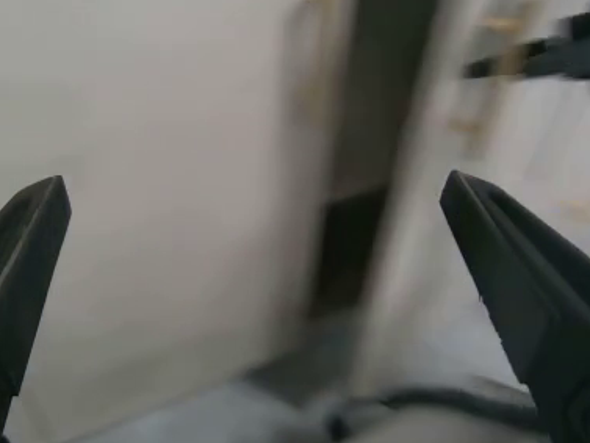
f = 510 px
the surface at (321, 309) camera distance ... 34.2 in
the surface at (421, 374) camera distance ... 37.4 in
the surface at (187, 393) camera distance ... 32.3 in
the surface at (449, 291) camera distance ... 35.5 in
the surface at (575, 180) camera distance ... 33.0 in
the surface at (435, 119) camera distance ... 21.8 in
